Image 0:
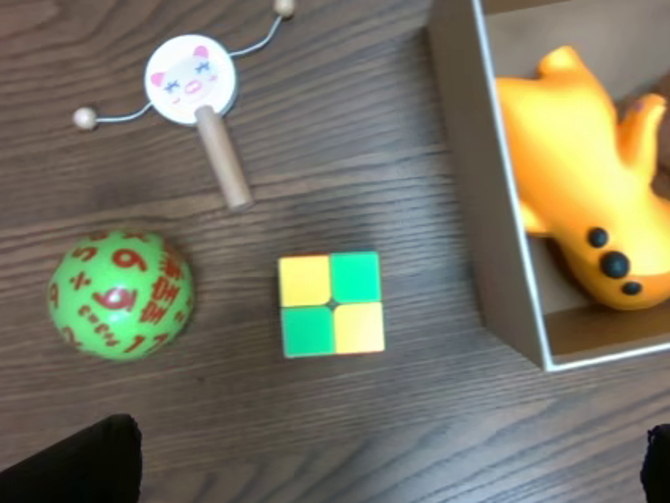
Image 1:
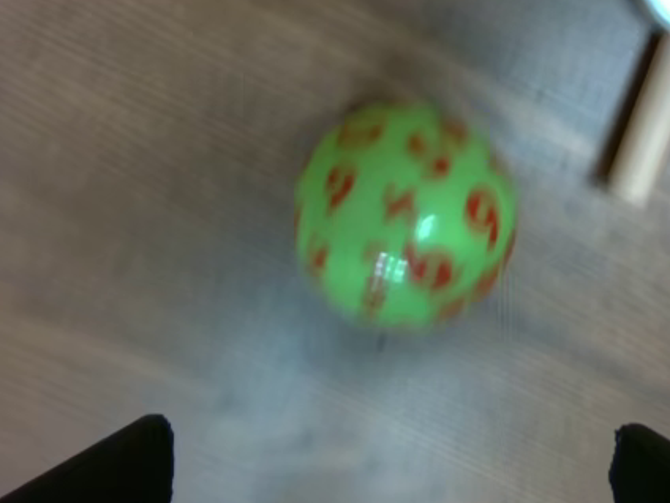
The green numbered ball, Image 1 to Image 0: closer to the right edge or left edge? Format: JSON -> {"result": "left edge"}
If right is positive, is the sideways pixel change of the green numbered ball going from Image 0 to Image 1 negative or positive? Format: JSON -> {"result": "positive"}
